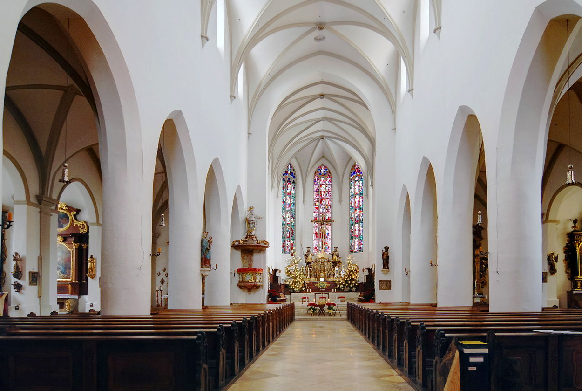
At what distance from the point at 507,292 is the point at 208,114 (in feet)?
27.7

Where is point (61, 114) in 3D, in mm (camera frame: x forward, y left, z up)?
(13336, 5748, 2024)

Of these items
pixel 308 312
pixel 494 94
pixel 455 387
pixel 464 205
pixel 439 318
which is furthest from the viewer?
pixel 308 312

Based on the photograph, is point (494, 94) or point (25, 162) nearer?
point (494, 94)

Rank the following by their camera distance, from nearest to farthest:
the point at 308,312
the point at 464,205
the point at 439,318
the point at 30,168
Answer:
the point at 439,318 → the point at 464,205 → the point at 30,168 → the point at 308,312

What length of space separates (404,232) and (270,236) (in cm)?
1235

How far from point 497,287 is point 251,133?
15266 millimetres

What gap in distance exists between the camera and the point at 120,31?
7903 mm

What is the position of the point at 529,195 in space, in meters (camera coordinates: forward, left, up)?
(8.55, -3.97, 0.00)

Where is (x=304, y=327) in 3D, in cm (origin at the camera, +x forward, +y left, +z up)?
(1501, -40, -383)

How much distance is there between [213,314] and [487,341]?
197 inches

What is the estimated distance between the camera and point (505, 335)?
445cm

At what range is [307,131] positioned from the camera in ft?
102

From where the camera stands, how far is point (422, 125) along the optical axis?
15.3 metres

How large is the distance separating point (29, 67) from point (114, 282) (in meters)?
5.67

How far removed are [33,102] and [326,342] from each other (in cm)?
887

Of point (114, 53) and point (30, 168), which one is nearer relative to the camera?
point (114, 53)

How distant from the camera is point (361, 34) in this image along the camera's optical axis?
19.3m

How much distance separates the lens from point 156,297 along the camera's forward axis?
24107 millimetres

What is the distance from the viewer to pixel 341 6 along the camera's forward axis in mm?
17191

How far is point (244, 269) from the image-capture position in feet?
65.9

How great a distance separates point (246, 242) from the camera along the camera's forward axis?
66.1 ft

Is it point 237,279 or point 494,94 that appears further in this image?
point 237,279
